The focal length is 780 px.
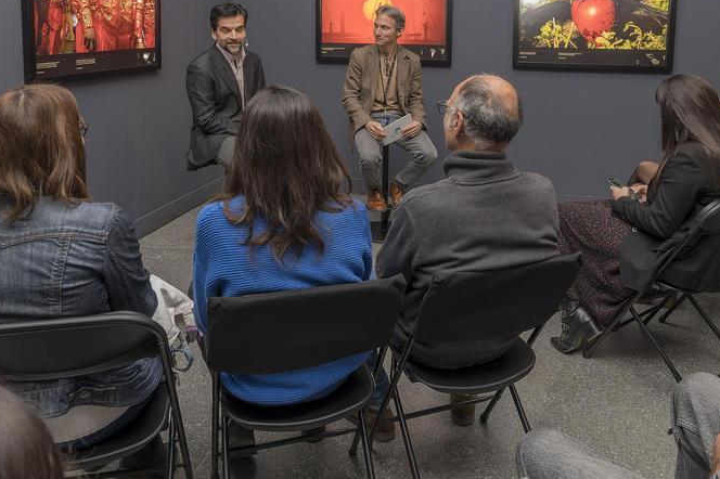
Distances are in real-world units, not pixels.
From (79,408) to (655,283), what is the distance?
8.61ft

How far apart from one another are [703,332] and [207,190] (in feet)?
12.7

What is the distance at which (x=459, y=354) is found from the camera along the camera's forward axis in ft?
8.31

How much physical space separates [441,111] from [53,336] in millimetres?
5368

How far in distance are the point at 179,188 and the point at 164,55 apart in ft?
3.41

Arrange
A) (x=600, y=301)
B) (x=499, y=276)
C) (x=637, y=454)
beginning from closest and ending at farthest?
(x=499, y=276)
(x=637, y=454)
(x=600, y=301)

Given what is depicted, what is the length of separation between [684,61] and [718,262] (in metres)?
3.18

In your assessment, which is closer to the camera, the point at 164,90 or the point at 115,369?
the point at 115,369

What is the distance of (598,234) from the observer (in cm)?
401

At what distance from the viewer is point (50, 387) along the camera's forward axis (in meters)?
1.95

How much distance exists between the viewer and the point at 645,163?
16.0ft

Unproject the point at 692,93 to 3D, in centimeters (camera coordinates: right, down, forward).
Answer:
(137, -61, 347)

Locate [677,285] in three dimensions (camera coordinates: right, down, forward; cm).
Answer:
(135, 20, 360)

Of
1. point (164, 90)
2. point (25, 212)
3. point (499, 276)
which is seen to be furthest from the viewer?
point (164, 90)

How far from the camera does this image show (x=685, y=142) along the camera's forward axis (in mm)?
3503

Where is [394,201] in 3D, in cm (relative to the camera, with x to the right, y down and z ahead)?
(25, -30, 624)

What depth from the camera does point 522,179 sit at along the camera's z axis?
8.44 feet

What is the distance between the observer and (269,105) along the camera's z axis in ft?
7.04

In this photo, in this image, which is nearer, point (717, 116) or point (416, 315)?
point (416, 315)

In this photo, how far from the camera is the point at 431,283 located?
7.29ft

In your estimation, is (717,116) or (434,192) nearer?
(434,192)

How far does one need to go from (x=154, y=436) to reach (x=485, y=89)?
1529 millimetres

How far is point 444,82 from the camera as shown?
6.68m
